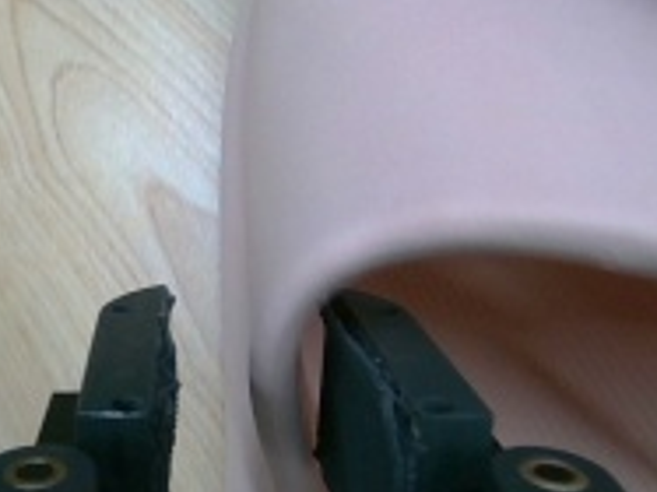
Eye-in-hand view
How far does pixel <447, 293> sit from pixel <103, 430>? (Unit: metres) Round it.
0.09
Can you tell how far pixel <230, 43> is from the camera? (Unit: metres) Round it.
0.19
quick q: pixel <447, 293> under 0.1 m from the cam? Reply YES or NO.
NO.
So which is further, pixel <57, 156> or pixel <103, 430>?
pixel <57, 156>
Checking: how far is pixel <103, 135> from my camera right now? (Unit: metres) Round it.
0.18
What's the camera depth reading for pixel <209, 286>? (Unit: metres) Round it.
0.16
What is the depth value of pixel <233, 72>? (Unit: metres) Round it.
0.18
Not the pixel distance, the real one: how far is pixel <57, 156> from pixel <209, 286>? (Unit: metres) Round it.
0.05
